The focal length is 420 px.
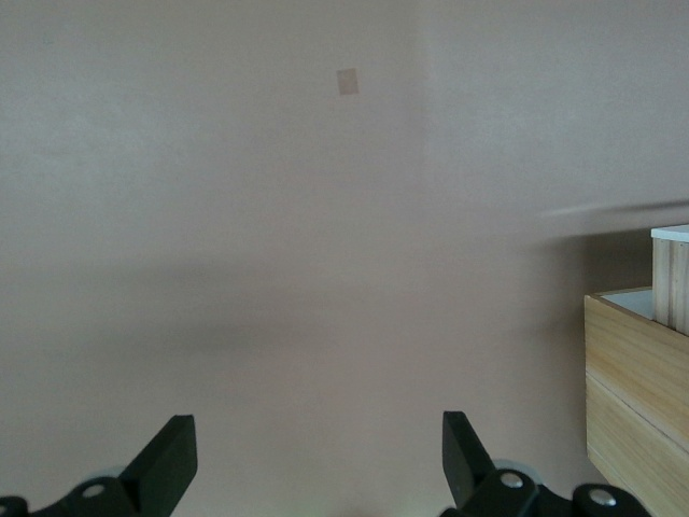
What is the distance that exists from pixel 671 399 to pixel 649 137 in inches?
12.66

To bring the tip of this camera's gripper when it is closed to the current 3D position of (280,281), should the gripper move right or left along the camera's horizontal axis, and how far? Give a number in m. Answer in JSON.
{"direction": "left", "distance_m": 0.081}

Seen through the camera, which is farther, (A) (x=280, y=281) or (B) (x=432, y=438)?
(B) (x=432, y=438)

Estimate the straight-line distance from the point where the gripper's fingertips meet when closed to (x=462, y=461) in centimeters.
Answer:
6.2

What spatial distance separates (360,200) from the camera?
0.544m

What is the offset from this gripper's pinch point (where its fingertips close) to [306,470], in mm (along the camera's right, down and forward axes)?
(-53, 251, 465)

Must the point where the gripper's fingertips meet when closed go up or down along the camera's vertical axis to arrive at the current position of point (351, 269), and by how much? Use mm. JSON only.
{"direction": "up", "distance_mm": 53}

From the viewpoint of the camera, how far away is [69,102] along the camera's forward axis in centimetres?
51.9

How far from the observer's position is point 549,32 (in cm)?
50.2

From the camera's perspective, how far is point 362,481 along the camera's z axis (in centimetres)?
63.3

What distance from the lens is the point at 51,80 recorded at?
1.686ft

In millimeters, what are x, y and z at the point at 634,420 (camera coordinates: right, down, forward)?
(335, 184, 484)

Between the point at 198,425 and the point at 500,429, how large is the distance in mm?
445

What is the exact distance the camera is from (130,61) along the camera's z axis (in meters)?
0.509

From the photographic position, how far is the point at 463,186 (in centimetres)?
54.0

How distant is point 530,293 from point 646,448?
0.215m

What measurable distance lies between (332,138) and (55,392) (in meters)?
0.541

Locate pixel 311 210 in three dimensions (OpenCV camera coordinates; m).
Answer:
(-0.047, -0.069, 0.547)

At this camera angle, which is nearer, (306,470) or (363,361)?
(363,361)

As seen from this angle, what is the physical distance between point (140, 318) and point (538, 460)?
2.032 ft

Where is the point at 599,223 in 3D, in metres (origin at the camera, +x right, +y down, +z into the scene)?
(0.334, -0.053, 0.550)

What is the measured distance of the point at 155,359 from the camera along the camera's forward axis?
592 mm

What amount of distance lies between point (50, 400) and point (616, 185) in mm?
846

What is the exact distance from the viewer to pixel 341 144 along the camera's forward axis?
1.737 ft

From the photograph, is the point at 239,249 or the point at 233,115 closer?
the point at 233,115
